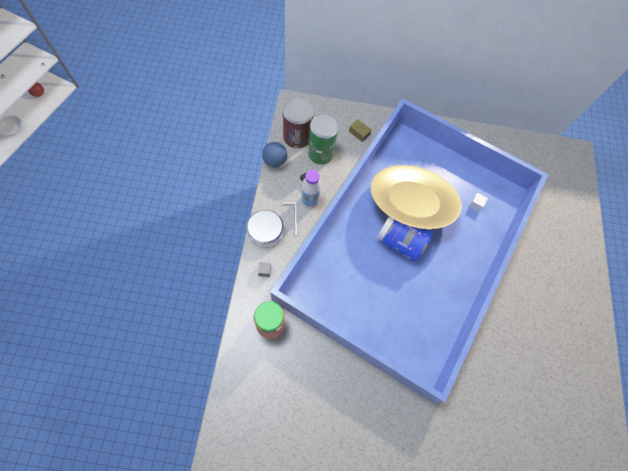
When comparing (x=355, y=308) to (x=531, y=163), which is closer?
(x=355, y=308)

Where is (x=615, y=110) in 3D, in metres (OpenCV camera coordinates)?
(1.549, -0.644, 2.155)

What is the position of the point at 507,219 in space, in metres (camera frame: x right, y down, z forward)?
(0.479, -0.040, 1.038)

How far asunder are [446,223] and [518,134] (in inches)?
16.55

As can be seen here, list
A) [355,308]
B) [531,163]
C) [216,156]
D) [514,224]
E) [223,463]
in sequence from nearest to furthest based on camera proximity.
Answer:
[223,463]
[355,308]
[514,224]
[531,163]
[216,156]

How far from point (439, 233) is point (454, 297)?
15.7cm

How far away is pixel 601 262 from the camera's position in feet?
3.324

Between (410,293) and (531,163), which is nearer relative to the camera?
(410,293)

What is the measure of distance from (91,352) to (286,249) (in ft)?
3.408

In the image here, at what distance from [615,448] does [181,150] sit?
5.917 ft

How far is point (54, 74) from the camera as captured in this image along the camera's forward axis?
78.95 inches

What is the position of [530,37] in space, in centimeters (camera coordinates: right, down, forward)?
(53.4, -48.9, 103.3)

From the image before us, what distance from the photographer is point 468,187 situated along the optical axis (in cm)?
106.5

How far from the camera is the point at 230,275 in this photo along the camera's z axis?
1.699 meters

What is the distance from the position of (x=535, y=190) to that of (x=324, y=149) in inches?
20.02

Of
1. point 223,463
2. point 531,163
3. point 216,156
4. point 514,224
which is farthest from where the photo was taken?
point 216,156

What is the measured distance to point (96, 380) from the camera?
1.521 metres

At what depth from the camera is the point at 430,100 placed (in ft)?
4.209

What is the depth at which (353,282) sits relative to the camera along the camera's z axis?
951 mm

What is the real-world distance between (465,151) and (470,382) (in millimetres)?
566

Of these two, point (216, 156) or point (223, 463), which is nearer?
point (223, 463)

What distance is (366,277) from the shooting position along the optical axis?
958mm

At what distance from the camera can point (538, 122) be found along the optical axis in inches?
51.25
